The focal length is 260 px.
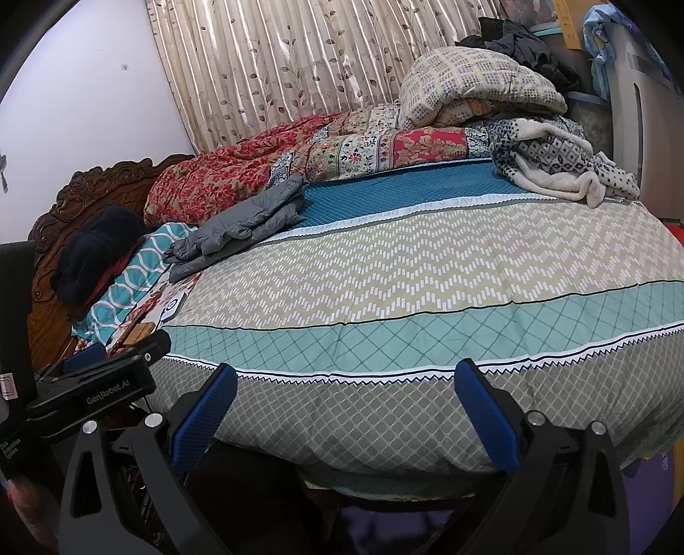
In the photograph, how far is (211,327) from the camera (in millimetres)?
447

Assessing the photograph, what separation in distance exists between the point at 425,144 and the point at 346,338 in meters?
0.675

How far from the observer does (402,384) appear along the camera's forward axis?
0.259m

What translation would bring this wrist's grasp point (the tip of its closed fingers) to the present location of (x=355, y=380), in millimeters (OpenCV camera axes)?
(11, 64, 154)

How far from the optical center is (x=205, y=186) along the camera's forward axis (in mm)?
961

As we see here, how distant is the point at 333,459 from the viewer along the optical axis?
23.8 centimetres

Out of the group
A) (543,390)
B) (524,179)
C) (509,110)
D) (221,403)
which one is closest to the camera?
(221,403)

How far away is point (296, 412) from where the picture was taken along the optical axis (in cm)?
26.5

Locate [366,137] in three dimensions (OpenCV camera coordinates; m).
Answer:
(0.075, -0.518, 0.779)

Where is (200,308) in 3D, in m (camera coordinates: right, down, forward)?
(-0.306, 0.037, 0.503)

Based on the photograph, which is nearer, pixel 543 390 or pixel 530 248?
pixel 543 390

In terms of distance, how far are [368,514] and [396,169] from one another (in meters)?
1.005

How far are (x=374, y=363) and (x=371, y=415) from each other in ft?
0.217

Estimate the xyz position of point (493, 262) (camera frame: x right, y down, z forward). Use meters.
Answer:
(0.222, -0.042, 0.345)

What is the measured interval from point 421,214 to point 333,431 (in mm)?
446

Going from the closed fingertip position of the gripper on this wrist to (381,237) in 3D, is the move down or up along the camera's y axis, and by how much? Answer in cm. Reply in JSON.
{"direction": "up", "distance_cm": 14.1}

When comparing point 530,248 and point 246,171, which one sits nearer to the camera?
point 530,248

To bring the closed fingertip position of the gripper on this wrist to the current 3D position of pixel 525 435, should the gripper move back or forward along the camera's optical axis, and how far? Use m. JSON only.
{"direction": "back", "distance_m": 0.072}

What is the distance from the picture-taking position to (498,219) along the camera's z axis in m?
0.423

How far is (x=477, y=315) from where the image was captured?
11.37 inches

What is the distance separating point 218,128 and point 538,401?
6.141 feet

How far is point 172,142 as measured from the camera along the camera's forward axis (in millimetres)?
1192

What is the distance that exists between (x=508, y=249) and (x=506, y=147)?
333 mm

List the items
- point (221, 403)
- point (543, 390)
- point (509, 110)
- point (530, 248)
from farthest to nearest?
point (509, 110), point (530, 248), point (543, 390), point (221, 403)

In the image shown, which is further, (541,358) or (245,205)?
(245,205)

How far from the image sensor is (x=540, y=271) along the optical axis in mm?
295

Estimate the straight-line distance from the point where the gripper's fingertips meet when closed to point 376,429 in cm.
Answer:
14.6
